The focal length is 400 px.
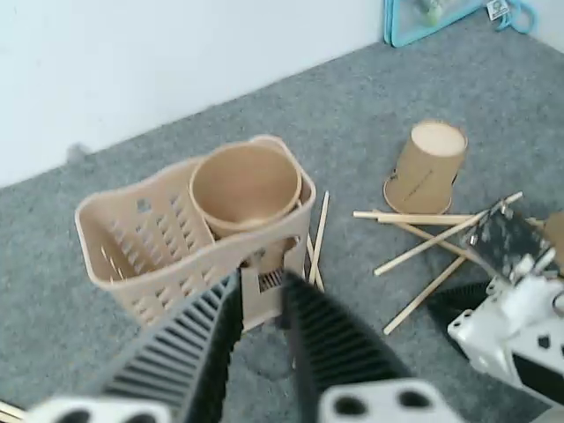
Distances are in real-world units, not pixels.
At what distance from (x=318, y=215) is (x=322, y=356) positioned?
1.169 feet

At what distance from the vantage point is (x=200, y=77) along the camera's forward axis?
53.8 cm

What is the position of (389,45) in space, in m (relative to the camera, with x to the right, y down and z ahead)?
(0.166, -0.259, 0.612)

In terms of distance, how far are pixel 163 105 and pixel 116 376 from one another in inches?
19.91

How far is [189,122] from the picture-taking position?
53.4 centimetres

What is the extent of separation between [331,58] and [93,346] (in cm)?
50.9

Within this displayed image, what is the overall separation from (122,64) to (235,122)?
15.1 centimetres

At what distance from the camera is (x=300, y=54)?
1.943ft

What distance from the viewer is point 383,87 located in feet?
1.824

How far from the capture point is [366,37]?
63.0cm

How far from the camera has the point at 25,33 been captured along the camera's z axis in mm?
409

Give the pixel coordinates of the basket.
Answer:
[159, 256]

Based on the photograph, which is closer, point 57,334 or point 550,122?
point 57,334

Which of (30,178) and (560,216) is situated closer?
(560,216)

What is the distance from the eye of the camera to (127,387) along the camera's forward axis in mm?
80

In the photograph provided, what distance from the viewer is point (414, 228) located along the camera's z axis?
16.28 inches

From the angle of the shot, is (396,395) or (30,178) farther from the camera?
(30,178)

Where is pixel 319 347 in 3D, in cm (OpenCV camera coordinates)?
(0.9, 3.0, 9.1)
